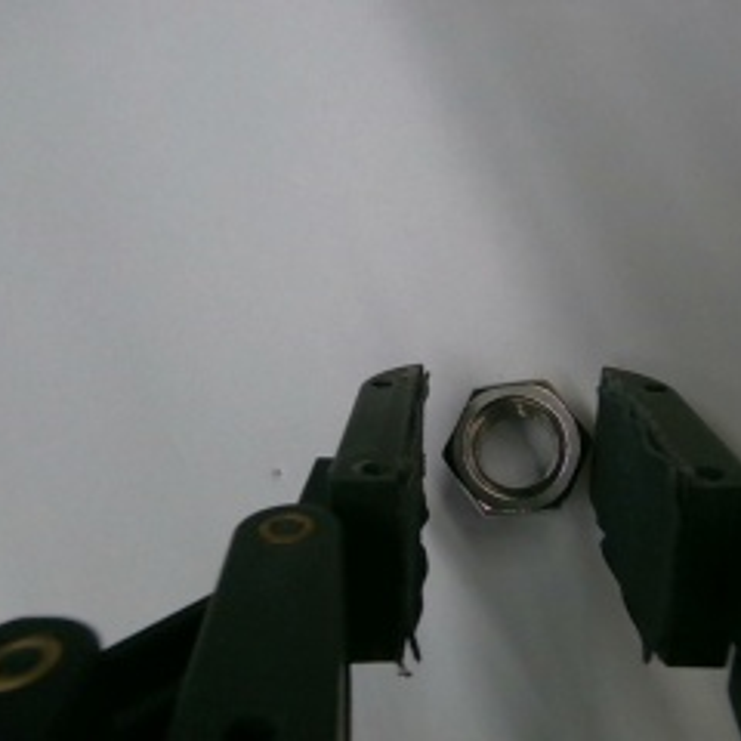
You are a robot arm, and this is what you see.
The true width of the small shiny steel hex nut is 2.2 centimeters.
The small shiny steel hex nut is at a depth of 11.5 centimeters.
